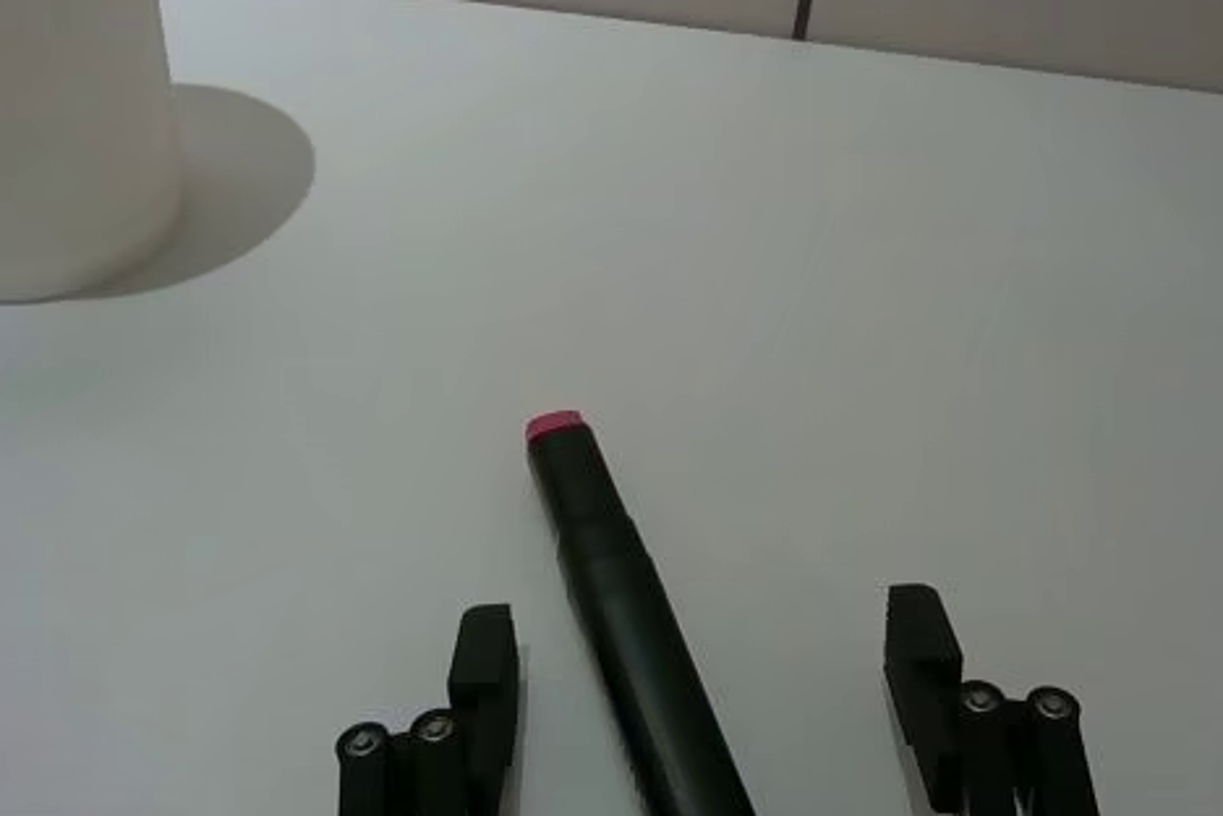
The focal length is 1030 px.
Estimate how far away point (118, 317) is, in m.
0.250
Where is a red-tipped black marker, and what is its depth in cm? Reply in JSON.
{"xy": [597, 537], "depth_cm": 18.6}
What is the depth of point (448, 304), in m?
0.259
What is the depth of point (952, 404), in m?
0.245
